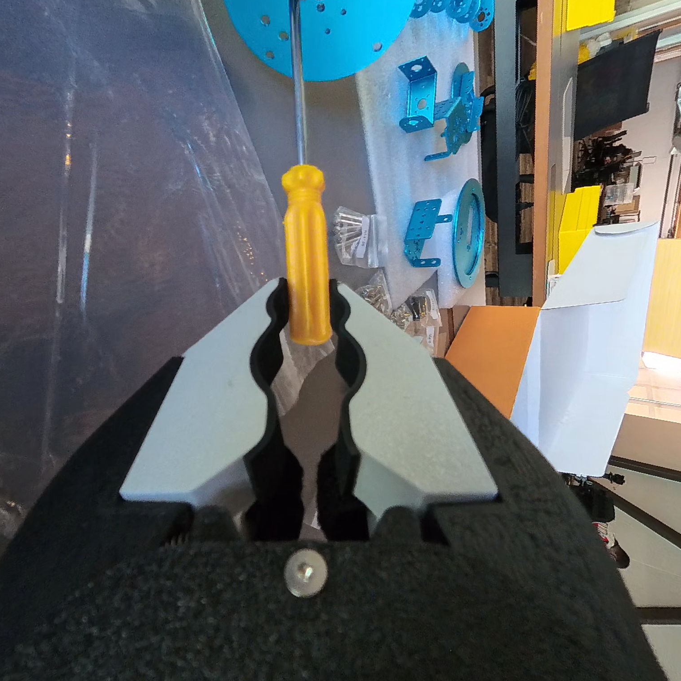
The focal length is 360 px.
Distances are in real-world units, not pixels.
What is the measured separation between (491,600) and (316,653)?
0.023 metres

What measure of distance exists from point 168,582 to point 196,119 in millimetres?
170

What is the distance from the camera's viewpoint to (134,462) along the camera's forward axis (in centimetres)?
6.7

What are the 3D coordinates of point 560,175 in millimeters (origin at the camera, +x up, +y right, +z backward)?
(556, 726, -1244)

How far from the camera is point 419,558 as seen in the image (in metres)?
0.054

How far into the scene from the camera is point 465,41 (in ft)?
1.296

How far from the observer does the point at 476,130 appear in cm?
42.4

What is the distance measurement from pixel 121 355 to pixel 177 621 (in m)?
0.115

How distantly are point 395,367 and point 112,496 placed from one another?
2.60 inches

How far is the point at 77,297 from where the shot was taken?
12.0 cm

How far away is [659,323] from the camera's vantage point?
108.2cm

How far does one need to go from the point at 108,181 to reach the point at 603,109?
7.690 feet

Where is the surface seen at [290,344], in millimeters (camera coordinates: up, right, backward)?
(-2, -32, -216)

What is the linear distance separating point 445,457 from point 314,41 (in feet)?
0.606

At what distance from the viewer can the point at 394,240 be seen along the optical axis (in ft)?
1.017

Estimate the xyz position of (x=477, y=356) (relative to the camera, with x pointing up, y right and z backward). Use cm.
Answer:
(-1.7, 15.8, -44.0)

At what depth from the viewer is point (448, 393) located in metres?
0.087

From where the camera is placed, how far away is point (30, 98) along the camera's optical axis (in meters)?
0.102
